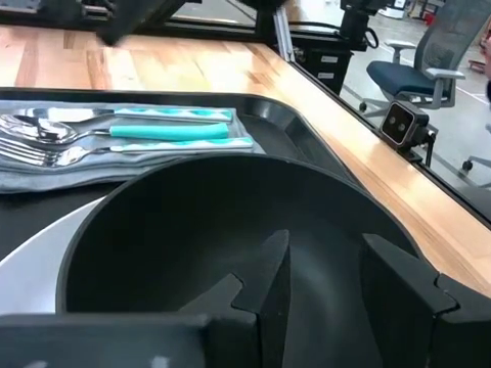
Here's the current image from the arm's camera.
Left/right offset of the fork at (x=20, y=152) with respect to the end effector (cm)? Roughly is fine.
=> 20 centimeters to the left
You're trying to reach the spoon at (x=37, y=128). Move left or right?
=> left
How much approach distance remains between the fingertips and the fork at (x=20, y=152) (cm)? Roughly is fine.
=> 12 centimeters
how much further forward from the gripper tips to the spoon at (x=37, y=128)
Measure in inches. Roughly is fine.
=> 6 inches
